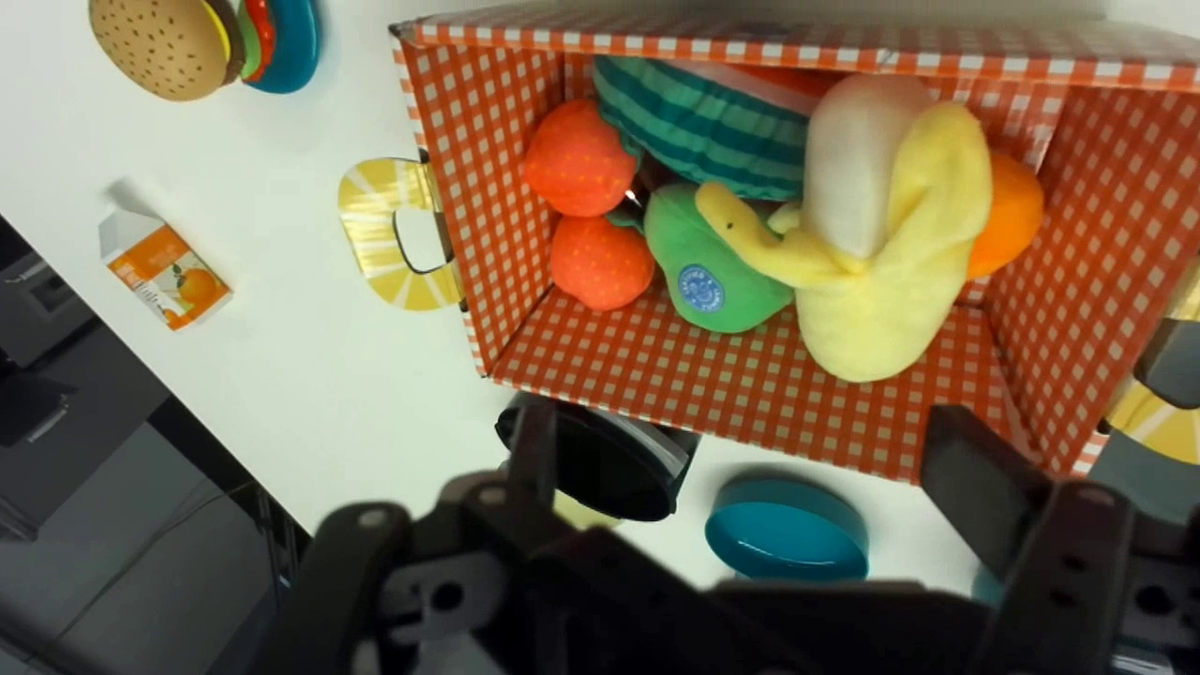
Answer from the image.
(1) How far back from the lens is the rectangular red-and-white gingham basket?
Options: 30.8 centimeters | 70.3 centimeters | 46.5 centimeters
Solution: 30.8 centimeters
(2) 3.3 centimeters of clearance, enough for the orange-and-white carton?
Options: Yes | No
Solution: No
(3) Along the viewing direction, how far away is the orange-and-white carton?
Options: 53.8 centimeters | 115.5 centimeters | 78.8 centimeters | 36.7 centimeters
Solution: 53.8 centimeters
